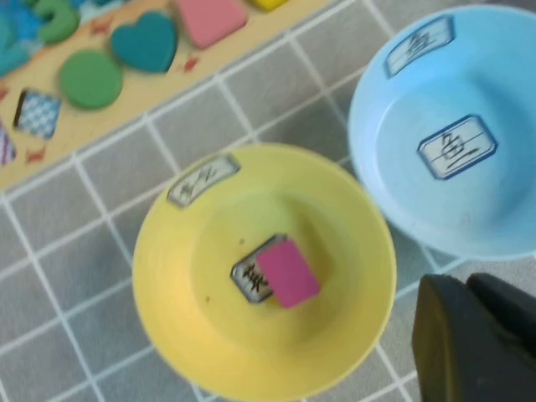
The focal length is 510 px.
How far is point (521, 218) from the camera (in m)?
0.260
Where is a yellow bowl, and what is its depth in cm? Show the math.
Pixel: (167, 310)
Edge pixels: (132, 272), (395, 272)
Size in pixels = 395 − 132 = 263 px
Real size ≈ 12.0 cm
Distance from the camera = focal length × real size / size in pixels = 510 × 12.0 / 263 = 23.3 cm
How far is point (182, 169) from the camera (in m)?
0.292
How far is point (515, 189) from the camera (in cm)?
26.7
